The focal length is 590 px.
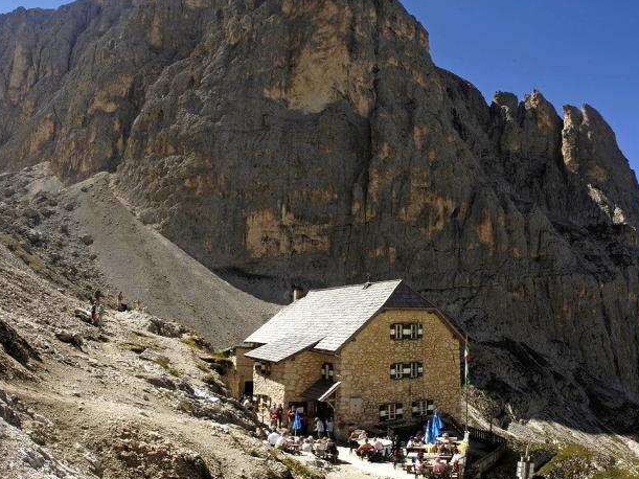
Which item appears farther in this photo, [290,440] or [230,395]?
[230,395]

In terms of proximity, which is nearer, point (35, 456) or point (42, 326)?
point (35, 456)

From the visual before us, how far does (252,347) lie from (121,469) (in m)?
29.4

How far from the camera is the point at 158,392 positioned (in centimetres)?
2274

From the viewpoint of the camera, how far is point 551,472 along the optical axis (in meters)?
31.9

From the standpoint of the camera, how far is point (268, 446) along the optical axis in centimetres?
2025

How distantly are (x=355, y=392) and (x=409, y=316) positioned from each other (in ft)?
18.8

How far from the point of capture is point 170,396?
23.1m

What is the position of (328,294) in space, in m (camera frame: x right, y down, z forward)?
(0.68, 3.87, 41.08)

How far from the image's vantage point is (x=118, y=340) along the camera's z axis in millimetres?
33453

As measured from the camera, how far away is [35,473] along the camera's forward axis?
10.2 m

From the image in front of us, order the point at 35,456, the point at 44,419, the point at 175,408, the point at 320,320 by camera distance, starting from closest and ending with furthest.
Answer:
the point at 35,456
the point at 44,419
the point at 175,408
the point at 320,320

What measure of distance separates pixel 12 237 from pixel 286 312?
4924cm

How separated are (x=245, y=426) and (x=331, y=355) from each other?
8.83m

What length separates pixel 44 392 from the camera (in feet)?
52.5

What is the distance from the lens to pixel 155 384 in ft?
78.8

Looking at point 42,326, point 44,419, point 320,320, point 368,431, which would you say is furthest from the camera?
point 320,320

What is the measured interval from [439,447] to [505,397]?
54715mm

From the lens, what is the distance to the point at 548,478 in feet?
100

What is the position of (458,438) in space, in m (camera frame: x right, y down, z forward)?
(7.42, 10.64, 30.92)

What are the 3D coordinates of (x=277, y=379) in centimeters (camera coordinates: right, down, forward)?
(-241, 814, 3422)

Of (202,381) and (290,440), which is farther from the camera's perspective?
(202,381)

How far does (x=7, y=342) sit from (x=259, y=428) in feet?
36.0
